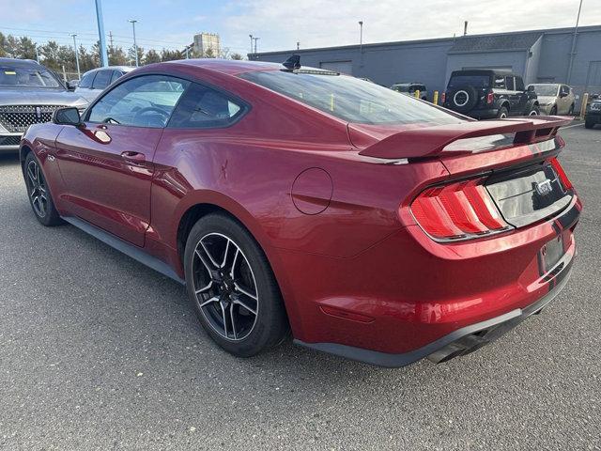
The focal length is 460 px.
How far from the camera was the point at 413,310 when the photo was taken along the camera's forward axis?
1759 mm

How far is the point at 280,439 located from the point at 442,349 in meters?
0.77

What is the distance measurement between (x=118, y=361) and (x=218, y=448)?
85cm

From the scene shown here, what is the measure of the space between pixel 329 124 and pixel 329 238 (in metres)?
0.59

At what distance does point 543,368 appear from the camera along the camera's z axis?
7.64 feet

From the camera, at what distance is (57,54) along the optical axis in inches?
2547

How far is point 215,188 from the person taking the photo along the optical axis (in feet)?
7.45

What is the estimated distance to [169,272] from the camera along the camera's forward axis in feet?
9.34

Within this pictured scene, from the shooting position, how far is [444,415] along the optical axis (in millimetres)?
2018

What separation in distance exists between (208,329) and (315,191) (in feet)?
3.79

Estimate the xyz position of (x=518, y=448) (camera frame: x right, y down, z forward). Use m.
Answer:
(0.87, 0.89, 1.83)

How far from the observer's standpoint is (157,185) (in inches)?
106

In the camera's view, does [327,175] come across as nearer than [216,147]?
Yes

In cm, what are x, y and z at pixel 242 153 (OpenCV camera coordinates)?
(-28, -35, 222)

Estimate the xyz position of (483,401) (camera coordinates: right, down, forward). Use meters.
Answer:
(0.84, 0.81, 2.10)

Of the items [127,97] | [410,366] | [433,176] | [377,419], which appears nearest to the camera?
[433,176]

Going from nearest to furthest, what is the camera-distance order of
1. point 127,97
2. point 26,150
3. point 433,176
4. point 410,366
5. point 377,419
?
point 433,176 → point 377,419 → point 410,366 → point 127,97 → point 26,150

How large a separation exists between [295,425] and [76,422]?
95 centimetres

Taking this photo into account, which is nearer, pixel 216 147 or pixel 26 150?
pixel 216 147

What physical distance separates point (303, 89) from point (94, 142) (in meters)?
1.71

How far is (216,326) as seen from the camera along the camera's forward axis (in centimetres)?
252

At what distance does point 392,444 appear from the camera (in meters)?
1.86
